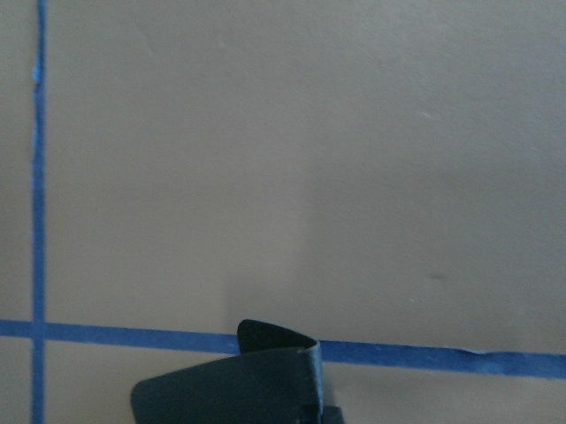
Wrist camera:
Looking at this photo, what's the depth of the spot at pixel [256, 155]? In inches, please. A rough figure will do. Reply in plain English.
The range from the camera to the spot at pixel [256, 155] is 8 inches.

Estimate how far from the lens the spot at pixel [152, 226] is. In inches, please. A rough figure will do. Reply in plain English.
The spot at pixel [152, 226] has a depth from the camera of 9 inches.

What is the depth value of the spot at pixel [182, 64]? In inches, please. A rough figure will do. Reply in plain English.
From the lens, the spot at pixel [182, 64] is about 9 inches away.

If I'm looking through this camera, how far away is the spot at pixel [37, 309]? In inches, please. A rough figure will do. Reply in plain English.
From the viewpoint of this photo, the spot at pixel [37, 309] is 9 inches away.

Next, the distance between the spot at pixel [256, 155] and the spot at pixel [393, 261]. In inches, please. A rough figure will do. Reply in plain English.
Taking depth into account, the spot at pixel [256, 155] and the spot at pixel [393, 261] are 3 inches apart.

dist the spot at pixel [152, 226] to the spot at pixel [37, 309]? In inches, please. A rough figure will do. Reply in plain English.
A string stretched from the spot at pixel [152, 226] to the spot at pixel [37, 309] would measure 4 inches.

